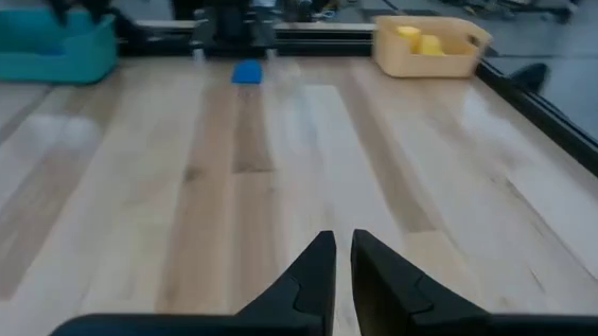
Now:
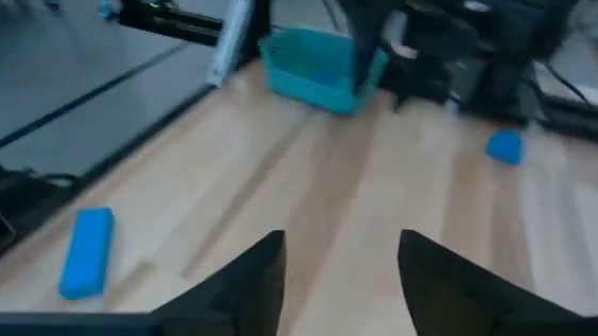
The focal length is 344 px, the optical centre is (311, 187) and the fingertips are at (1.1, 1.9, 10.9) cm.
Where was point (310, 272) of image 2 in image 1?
[55, 215]
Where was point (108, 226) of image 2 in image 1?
out of view
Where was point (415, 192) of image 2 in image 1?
[164, 127]
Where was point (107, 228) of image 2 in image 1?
out of view
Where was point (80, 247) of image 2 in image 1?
out of view
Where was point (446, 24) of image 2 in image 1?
out of view
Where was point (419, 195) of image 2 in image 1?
[169, 128]
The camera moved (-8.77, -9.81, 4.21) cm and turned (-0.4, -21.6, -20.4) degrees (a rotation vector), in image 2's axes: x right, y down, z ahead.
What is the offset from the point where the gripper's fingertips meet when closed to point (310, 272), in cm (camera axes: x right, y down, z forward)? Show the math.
Same point in image 1: (55, 215)
Lens distortion: small
With the camera's turn undone = (55, 215) rotated by (0.4, 21.6, 20.4) degrees = (222, 153)
Parallax in y = 153 − 272 = -119 px
Pixels from centre = 153 − 187 = -34 px
Depth = (focal length × move down − pixels from centre × move ahead) / parallax = (344 × (-9.81) − (-34) × 4.21) / (-119) = (-3374.64 − (-143.14)) / (-119) = -3231.5 / (-119) = 27.2 cm
Right of the camera = (x − centre x) × depth / focal length = (310 − 311) × 27.2 / 344 = -0.1 cm
Down from the camera = (y − centre y) × depth / focal length = (272 − 187) × 27.2 / 344 = 6.7 cm
From the fingertips = (right, down, depth) − fingertips = (-0.1, 6.7, 27.2) − (1.1, 1.9, 10.9) = (-1.2, 4.8, 16.3) cm
Between the fingers? no
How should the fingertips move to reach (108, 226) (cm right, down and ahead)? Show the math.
Same point in image 1: out of view, so can't triangulate
Estimated depth ≈ 28.4 cm
Right of the camera ≈ -16.9 cm
Down from the camera ≈ 3.3 cm
From the fingertips = (right, down, depth) − fingertips = (-16.9, 3.3, 28.4) − (1.1, 1.9, 10.9) = (-18.0, 1.4, 17.5) cm
Between the fingers? no
